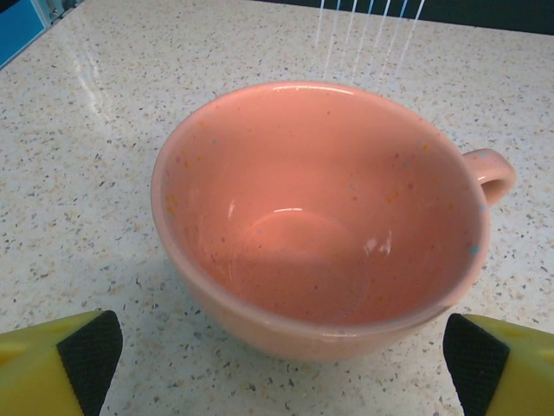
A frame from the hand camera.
What's the depth to the spot at (378,204)?
Answer: 6.5 inches.
Need the closer of the spot at (492,52) and the spot at (41,173) to the camera.
Answer: The spot at (41,173).
Tell me how much more distant the spot at (196,373) is than the spot at (298,342).
Answer: 2.3 inches.
